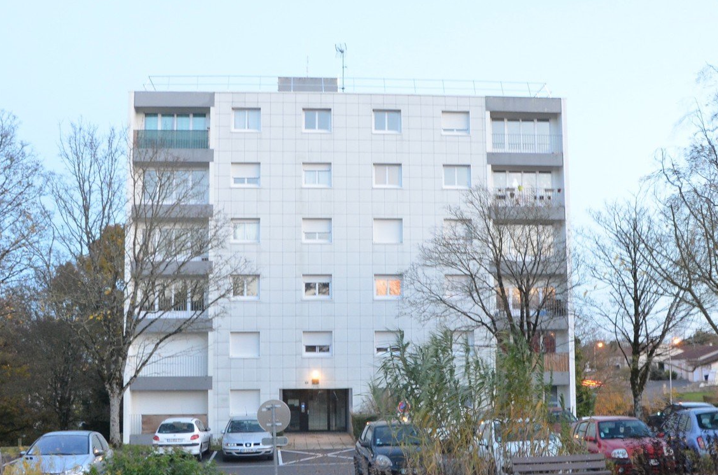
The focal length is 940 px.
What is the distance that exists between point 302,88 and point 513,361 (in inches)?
1270

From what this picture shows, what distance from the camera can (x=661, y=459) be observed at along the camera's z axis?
12.2 meters

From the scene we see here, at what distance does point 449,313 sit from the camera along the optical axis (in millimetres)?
43304

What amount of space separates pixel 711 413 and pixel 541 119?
29.0 meters

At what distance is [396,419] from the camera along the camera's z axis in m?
19.1

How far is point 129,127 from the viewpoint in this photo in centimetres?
4476

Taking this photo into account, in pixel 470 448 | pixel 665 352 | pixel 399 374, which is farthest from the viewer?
pixel 665 352

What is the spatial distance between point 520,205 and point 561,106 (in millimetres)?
15206

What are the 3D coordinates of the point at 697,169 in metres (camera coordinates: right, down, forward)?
(7.63, -1.54, 21.08)

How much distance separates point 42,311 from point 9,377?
4323 millimetres

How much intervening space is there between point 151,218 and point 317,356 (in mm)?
14668

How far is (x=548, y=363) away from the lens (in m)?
44.4

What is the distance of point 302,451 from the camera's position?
38174mm

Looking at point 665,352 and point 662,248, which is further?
point 665,352

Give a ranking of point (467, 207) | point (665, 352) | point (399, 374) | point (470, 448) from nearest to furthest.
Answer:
point (470, 448)
point (399, 374)
point (665, 352)
point (467, 207)

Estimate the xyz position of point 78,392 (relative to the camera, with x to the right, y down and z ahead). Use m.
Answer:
(-14.14, 7.83, 47.34)

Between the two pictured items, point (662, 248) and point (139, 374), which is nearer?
point (662, 248)

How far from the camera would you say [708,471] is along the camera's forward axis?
11186mm

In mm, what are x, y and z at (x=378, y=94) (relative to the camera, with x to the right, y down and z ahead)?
(1012, -7322, 48697)

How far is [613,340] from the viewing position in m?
34.4

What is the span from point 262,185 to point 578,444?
30.4m

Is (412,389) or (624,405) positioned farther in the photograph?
(624,405)

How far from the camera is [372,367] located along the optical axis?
46.1 m
